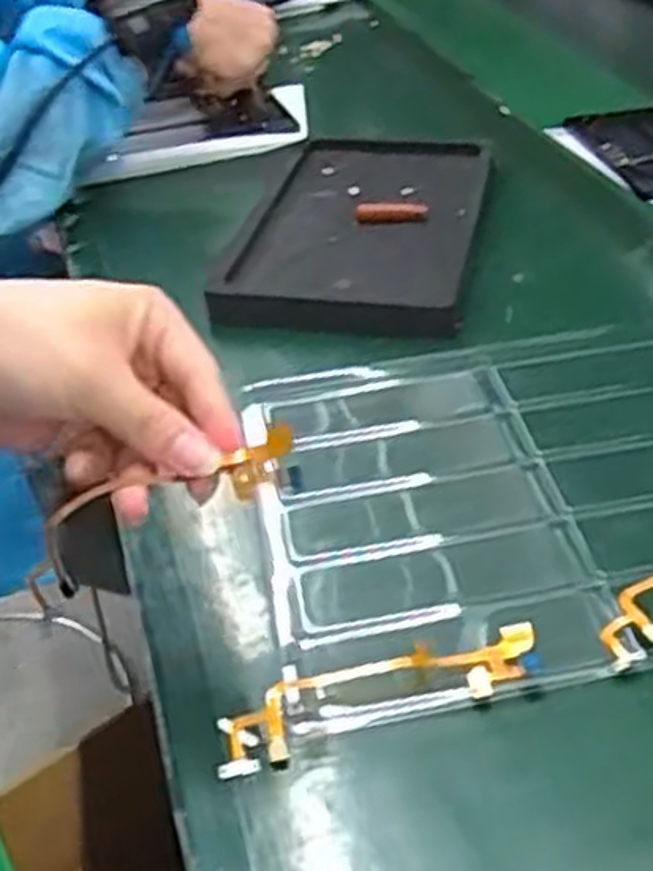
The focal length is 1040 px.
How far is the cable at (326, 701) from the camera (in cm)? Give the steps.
Edge pixels: (224, 742), (535, 640)
Real size: about 12.7 cm
Apparent size = sqrt((535 - 224)^2 + (742 - 640)^2) = 327 px
Depth = focal length * real size / apparent size = 1040 * 12.7 / 327 = 40.4 cm
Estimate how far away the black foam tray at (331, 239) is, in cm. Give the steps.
Edge pixels: (212, 268), (469, 268)
Real size: about 17.6 cm
Apparent size = 469 - 212 = 257 px
Depth = focal length * real size / apparent size = 1040 * 17.6 / 257 = 71.2 cm
